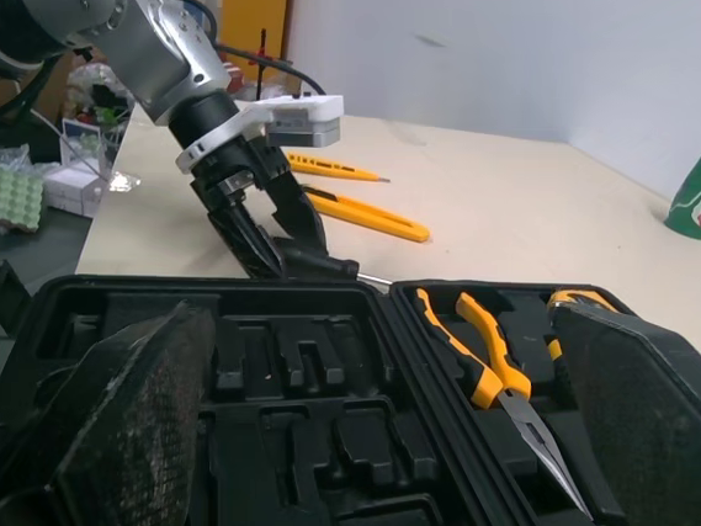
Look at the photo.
depth at the spot at [298, 468] (mm): 199
depth to the spot at [227, 391] (mm): 235
further back: the spot at [164, 436] or the spot at [325, 275]: spot at [325, 275]
